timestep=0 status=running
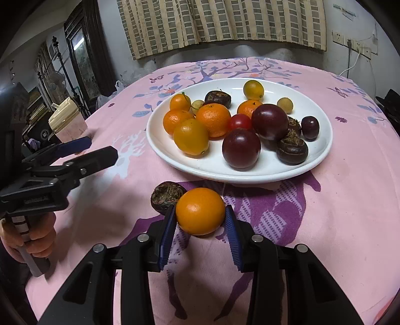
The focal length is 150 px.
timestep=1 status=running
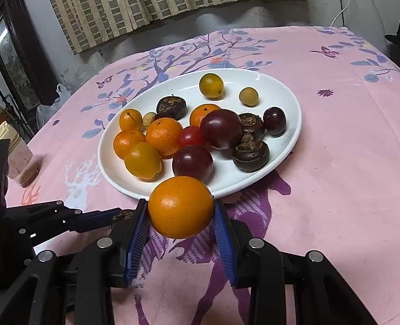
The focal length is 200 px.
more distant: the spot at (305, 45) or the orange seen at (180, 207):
the spot at (305, 45)
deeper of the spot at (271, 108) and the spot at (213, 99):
the spot at (213, 99)
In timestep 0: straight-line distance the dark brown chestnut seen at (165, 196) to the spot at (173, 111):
0.113 m
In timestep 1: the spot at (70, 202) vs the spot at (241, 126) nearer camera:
the spot at (241, 126)
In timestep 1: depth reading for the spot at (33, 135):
1.537 m
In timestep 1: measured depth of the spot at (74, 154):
0.315 m
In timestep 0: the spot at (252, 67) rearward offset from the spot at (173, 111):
0.205 m
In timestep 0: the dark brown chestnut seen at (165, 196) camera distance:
0.136 m
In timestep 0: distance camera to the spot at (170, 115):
0.184 m
